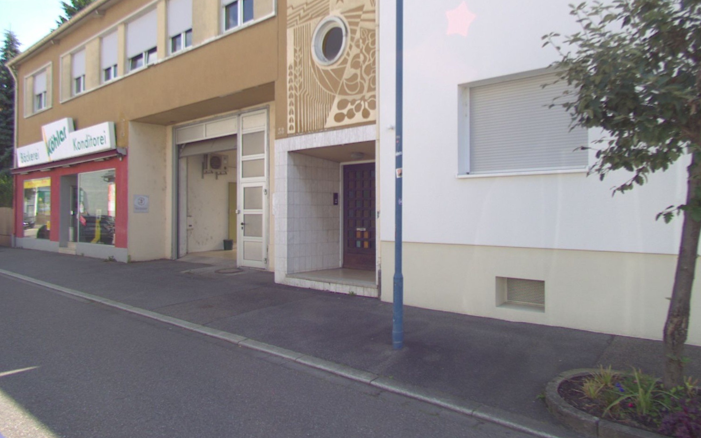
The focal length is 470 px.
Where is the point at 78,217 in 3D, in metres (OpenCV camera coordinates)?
(-9.88, -0.06, 17.19)

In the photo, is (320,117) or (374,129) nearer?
(374,129)

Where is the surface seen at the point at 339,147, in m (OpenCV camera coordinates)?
(-0.20, -1.26, 8.44)

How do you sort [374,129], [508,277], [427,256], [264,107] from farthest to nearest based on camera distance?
1. [264,107]
2. [374,129]
3. [427,256]
4. [508,277]

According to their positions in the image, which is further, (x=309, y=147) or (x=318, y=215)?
(x=318, y=215)

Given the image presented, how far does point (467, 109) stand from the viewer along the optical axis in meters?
6.66

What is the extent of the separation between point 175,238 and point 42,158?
7.61 metres

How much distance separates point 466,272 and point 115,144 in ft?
38.0

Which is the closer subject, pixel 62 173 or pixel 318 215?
pixel 318 215

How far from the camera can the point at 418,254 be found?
6.99 meters

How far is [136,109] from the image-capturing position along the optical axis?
42.7 ft

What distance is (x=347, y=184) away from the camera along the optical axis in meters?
9.91

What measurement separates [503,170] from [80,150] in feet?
45.8

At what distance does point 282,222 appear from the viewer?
1079 cm

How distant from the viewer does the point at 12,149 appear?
72.7 feet

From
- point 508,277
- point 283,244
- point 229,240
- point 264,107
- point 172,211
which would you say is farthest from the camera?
point 229,240

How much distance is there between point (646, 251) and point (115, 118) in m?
13.7

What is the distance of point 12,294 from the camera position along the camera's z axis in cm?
914

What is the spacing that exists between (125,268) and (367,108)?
8440 millimetres

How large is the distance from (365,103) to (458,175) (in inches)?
86.9

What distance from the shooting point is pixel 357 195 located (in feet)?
34.7

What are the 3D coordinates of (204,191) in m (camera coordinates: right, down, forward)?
(-4.71, -0.86, 15.17)

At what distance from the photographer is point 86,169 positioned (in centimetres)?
1519
